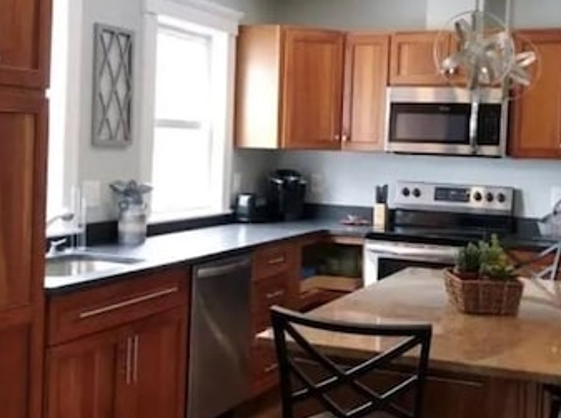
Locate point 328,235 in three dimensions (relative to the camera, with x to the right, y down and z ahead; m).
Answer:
(0.27, 0.15, 4.77)

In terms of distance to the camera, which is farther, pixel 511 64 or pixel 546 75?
pixel 546 75

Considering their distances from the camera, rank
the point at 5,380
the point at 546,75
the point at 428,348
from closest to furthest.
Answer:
the point at 428,348
the point at 5,380
the point at 546,75

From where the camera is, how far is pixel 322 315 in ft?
8.04

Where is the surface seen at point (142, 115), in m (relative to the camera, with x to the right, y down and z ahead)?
(-0.66, -0.45, 4.17)

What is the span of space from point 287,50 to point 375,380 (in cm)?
296

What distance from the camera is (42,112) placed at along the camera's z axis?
2703 mm

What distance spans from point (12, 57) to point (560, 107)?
2.99 metres

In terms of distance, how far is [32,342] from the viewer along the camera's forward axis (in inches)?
108

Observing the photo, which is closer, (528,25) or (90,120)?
(90,120)

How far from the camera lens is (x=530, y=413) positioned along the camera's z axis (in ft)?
7.26

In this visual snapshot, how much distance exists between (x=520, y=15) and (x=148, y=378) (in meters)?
2.94

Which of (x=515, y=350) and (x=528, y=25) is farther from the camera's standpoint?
(x=528, y=25)

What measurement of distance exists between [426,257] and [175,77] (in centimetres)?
166

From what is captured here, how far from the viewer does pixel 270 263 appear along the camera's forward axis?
4.20 m

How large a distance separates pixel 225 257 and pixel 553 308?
156 centimetres

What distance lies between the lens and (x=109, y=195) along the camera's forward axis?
13.0 feet

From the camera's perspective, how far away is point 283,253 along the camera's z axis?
4.34 m

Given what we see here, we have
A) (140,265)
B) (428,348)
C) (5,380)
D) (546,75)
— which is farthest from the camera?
(546,75)

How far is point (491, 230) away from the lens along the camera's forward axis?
485cm

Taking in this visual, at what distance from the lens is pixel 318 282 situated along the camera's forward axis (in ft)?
15.7

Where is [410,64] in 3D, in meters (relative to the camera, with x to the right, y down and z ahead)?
(0.75, -0.83, 4.84)

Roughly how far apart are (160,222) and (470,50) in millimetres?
2120
